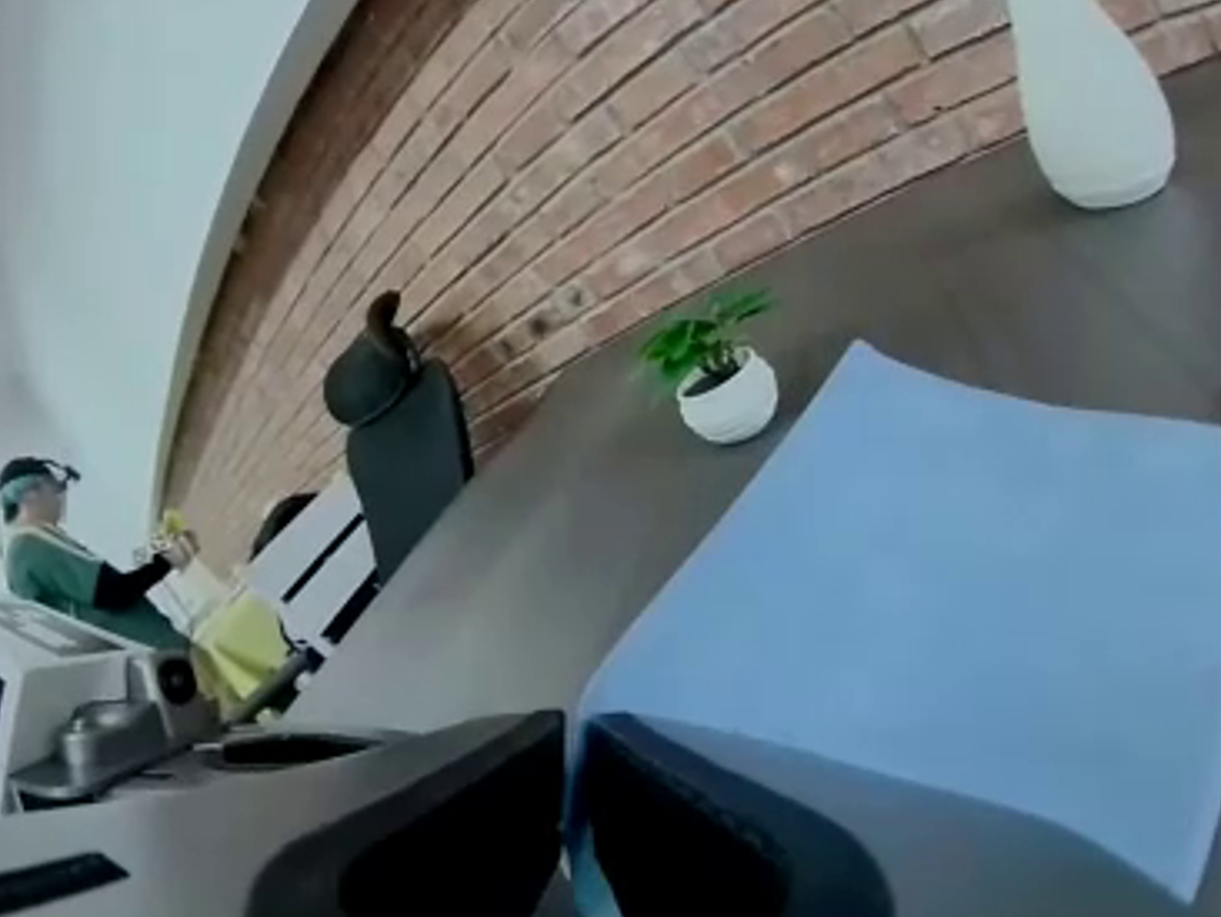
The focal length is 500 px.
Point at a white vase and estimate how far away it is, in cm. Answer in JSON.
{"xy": [738, 408], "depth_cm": 28.5}
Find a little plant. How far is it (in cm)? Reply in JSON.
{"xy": [692, 348], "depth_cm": 26.7}
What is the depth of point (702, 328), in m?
0.27
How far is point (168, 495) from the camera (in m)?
2.46
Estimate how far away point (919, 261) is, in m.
0.34
